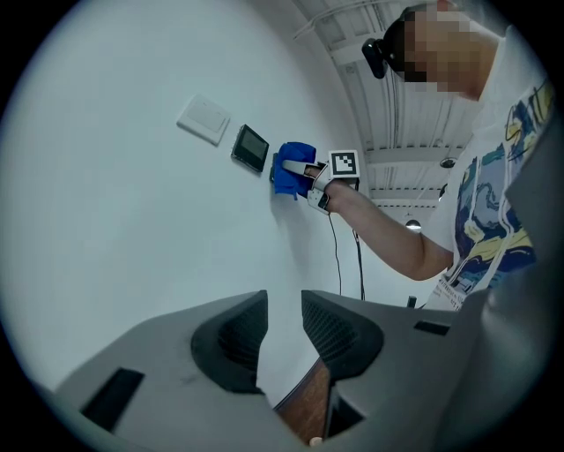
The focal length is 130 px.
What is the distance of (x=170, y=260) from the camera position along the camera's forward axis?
17.1cm

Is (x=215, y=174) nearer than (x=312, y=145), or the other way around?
(x=215, y=174)

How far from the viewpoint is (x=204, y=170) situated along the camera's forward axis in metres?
0.211

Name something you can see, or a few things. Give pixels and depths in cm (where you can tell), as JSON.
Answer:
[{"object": "black control panel", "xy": [249, 148], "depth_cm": 27.0}, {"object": "white switch plate", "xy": [202, 118], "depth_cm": 18.5}, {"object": "black cable", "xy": [336, 256]}, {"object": "blue cloth", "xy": [297, 154], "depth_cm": 31.5}]

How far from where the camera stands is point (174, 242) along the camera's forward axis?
0.177 meters

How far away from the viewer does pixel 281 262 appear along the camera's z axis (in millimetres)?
384

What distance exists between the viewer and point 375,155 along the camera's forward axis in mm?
2331

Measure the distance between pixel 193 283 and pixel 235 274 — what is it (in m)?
0.089

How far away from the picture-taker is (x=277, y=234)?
0.367 meters

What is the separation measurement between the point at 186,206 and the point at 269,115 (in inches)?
13.49

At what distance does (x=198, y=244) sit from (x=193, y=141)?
18.5 centimetres

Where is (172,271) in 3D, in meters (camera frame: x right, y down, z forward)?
(-0.179, 0.074, 0.172)

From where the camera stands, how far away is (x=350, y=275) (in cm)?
113.6

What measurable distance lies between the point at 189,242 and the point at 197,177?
0.374 ft

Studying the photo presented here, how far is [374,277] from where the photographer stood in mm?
1626

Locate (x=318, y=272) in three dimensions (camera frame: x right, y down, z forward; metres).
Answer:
(0.165, 0.219, 0.591)

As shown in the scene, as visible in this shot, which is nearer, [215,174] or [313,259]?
[215,174]

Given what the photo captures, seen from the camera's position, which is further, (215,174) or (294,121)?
(294,121)
